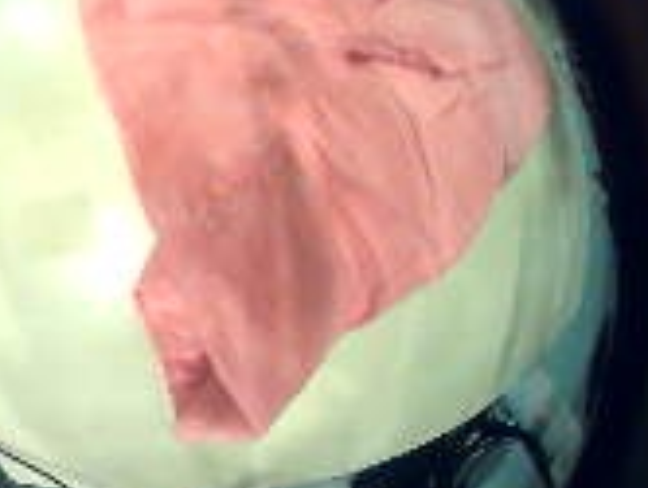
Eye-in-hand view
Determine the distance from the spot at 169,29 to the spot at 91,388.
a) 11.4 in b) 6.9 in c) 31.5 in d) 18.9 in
a) 11.4 in
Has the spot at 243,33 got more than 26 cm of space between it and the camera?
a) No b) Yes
a) No
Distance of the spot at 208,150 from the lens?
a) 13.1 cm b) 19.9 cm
a) 13.1 cm
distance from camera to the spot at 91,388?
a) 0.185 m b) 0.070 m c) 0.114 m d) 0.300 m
a) 0.185 m
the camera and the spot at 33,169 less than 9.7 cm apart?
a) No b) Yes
a) No
